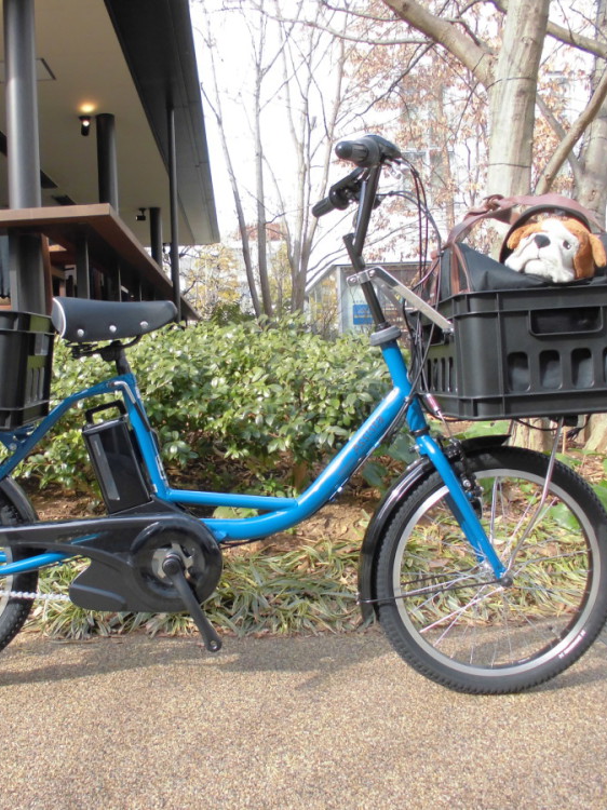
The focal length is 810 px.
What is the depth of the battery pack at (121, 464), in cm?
167.2
